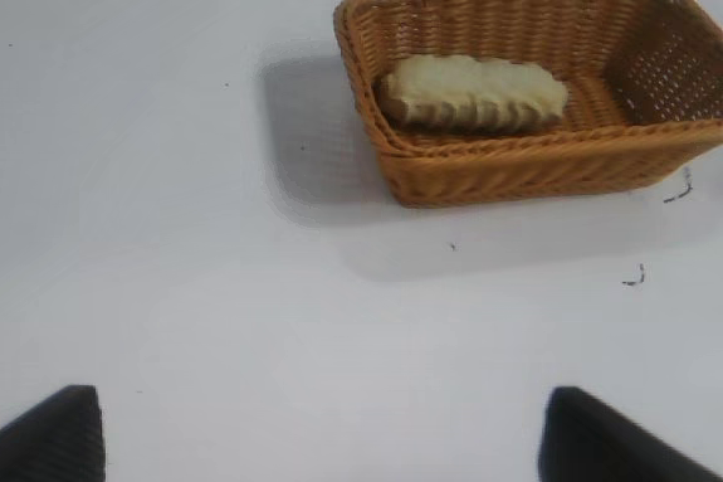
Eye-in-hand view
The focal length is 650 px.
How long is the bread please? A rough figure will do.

0.13 m

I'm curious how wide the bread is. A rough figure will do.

0.05 m

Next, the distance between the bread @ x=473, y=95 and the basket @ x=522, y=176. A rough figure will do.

0.07 m

